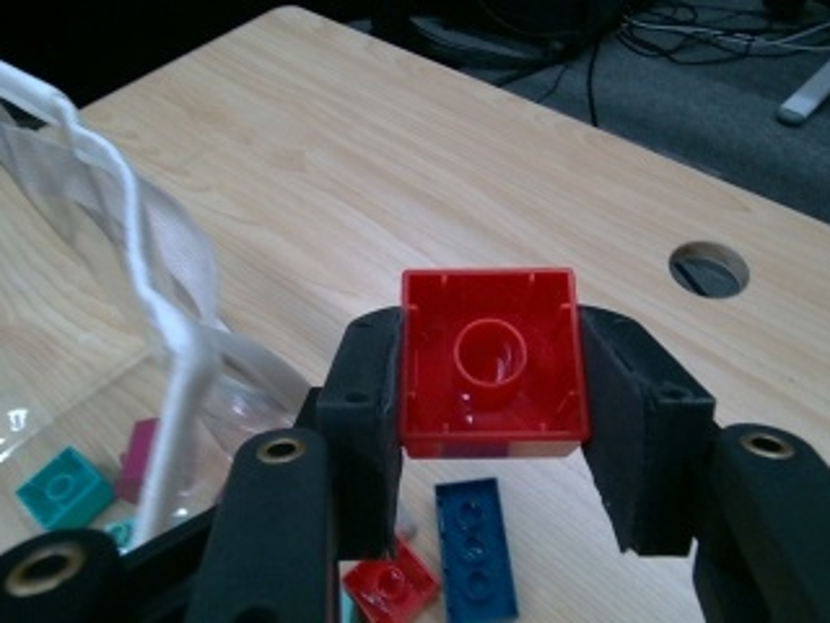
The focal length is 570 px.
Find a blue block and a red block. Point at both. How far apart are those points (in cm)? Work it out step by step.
Blue block: pixel (481, 598), depth ≈ 24.8 cm
Red block: pixel (491, 338), depth ≈ 10.2 cm
Offset in the image plane ≈ 12.2 cm
Depth offset = 24.8 - 10.2 = 14.6 cm
Total distance = √(offset in the image plane² + depth offset²) = √(12.2² + 14.6²) = 19.0 cm
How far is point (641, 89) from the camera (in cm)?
157.6
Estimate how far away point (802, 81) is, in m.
1.537
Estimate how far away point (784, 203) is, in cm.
126.8
